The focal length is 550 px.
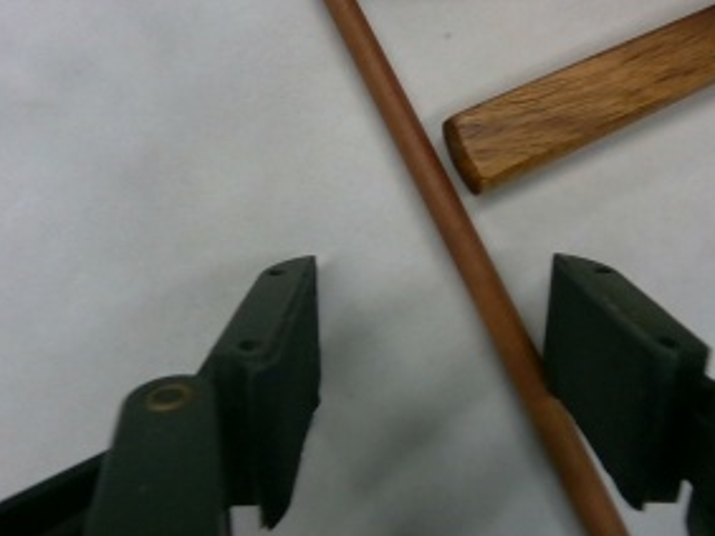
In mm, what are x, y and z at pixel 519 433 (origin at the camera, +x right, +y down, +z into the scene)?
(32, 33, 108)

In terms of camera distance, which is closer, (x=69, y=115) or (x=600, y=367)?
(x=600, y=367)

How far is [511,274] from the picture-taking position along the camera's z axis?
0.363 ft

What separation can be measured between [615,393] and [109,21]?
0.12m

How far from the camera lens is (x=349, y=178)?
0.11 meters

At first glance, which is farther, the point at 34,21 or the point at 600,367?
the point at 34,21

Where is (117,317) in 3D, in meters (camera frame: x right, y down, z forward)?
(-0.047, 0.010, 0.111)

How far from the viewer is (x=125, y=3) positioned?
0.12 meters

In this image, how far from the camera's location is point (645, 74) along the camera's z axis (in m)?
0.10

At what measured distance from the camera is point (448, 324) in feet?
0.36

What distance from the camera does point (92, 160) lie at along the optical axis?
0.371ft

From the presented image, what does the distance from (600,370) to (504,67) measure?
6.8 cm

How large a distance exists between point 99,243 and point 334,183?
4.8cm

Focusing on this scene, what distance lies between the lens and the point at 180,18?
0.378ft

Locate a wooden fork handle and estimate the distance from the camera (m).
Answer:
(663, 64), 0.103 m

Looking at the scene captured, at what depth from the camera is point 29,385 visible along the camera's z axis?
0.360ft

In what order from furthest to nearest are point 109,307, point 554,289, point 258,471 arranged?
point 109,307
point 554,289
point 258,471

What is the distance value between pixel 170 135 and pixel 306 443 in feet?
0.22
